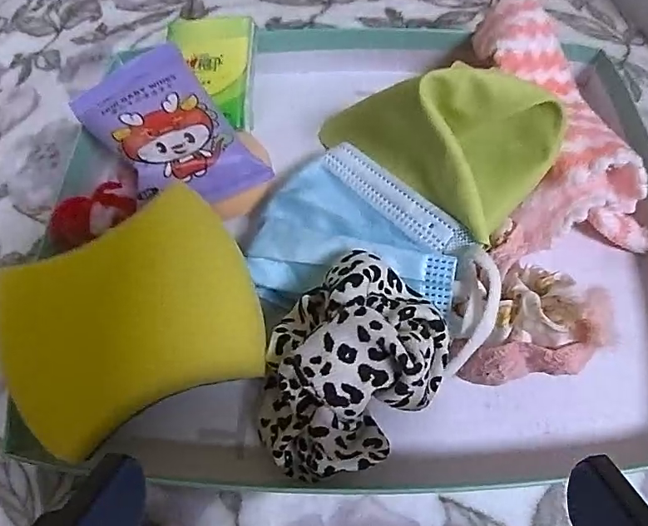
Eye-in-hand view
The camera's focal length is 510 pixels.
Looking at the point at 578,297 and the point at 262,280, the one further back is the point at 262,280.
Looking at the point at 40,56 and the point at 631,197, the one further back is the point at 40,56.
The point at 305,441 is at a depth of seven inches.
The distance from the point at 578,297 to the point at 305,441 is four inches.
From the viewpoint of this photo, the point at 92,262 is seven inches away.
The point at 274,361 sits seven inches from the camera.
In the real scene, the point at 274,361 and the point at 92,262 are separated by three inches, point to point.
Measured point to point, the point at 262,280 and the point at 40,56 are twelve inches apart.
